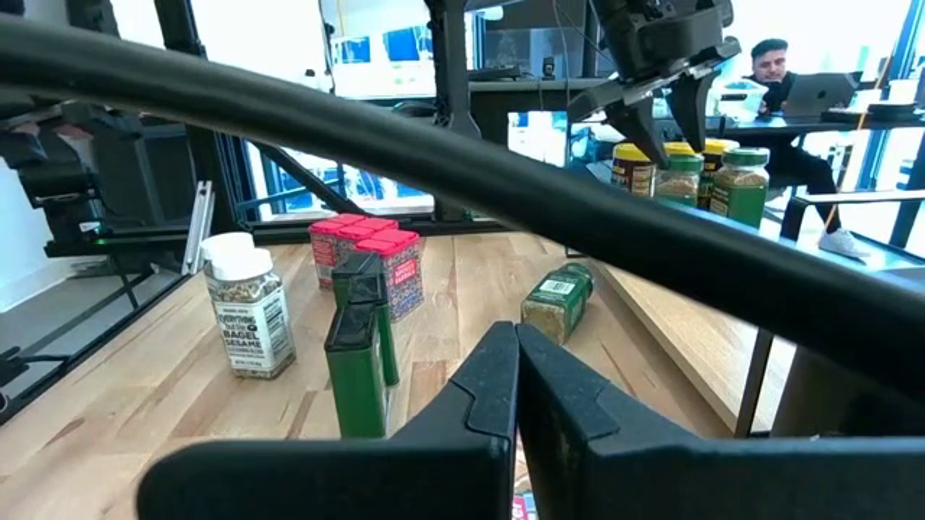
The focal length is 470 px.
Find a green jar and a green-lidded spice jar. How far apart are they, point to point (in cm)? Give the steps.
Green jar: pixel (675, 188), depth ~ 54.2 cm
Green-lidded spice jar: pixel (554, 304), depth ~ 43.0 cm
Difference in the image plane ~ 20.4 cm
Depth difference = 54.2 - 43.0 = 11.2 cm
Distance = sqrt(difference in the image plane**2 + depth difference**2) = sqrt(20.4**2 + 11.2**2) = 23.3 cm
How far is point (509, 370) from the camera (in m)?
0.079
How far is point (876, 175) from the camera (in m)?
2.276
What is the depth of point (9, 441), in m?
0.349
